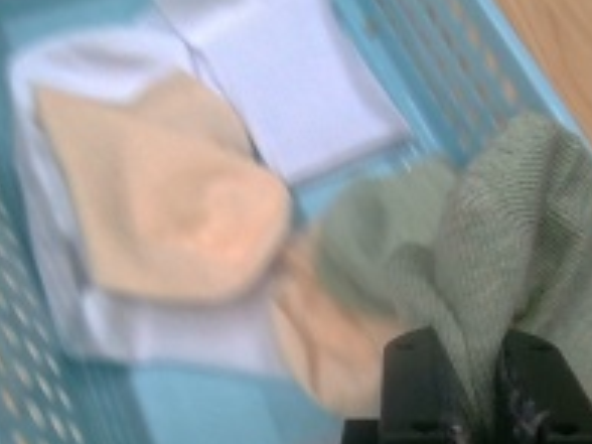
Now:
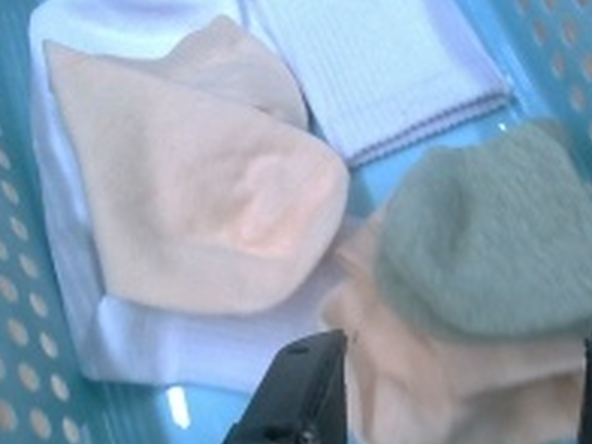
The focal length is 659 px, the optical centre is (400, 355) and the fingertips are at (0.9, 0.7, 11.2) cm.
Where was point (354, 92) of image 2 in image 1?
[289, 130]
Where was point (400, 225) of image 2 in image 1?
[336, 230]
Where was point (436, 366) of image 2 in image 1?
[365, 341]
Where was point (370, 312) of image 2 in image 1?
[311, 302]
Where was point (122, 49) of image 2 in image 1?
[95, 93]
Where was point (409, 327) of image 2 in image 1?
[343, 312]
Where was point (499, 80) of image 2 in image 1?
[403, 124]
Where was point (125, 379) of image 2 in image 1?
[106, 357]
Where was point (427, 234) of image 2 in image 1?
[357, 236]
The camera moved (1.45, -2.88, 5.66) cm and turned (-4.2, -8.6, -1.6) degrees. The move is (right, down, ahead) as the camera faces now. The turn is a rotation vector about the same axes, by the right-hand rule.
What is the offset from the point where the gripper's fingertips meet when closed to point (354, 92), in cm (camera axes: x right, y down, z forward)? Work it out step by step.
Same point in image 1: (289, 130)
Lens distortion: small
With the camera's turn undone = (289, 130) rotated by (4.2, 8.6, 1.6) degrees = (394, 76)
Disparity in x = 394 - 354 = 40 px
Pixels from centre = 394 - 400 = -6 px
Depth = (focal length * move right - pixels from centre * move ahead) / disparity = (659 * 1.45 - (-6) * 5.66) / 40 = (955.55 - (-33.96)) / 40 = 989.51 / 40 = 24.7 cm
Right of the camera = (x - centre x) * depth / focal length = (354 - 400) * 24.7 / 659 = -1.7 cm
Down from the camera = (y - centre y) * depth / focal length = (92 - 355) * 24.7 / 659 = -9.9 cm
From the fingertips = (right, down, depth) - fingertips = (-1.7, -9.9, 24.7) - (0.9, 0.7, 11.2) = (-2.6, -10.6, 13.5) cm
Would closing now pinch that exact spot? no
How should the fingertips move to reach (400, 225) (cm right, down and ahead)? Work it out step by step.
Same point in image 1: (336, 230)
Lens distortion: small
With the camera's turn undone = (336, 230) rotated by (4.2, 8.6, 1.6) degrees = (439, 179)
Disparity in y = 179 - 225 = -46 px
Pixels from centre = 179 - 355 = -176 px
Depth = (focal length * move down - pixels from centre * move ahead) / disparity = (659 * (-2.88) - (-176) * 5.66) / (-46) = (-1897.92 - (-996.16)) / (-46) = -901.76 / (-46) = 19.6 cm
Right of the camera = (x - centre x) * depth / focal length = (400 - 400) * 19.6 / 659 = 0.0 cm
Down from the camera = (y - centre y) * depth / focal length = (225 - 355) * 19.6 / 659 = -3.9 cm
From the fingertips = (right, down, depth) - fingertips = (0.0, -3.9, 19.6) - (0.9, 0.7, 11.2) = (-0.9, -4.6, 8.4) cm
Would closing now pinch that exact spot? no
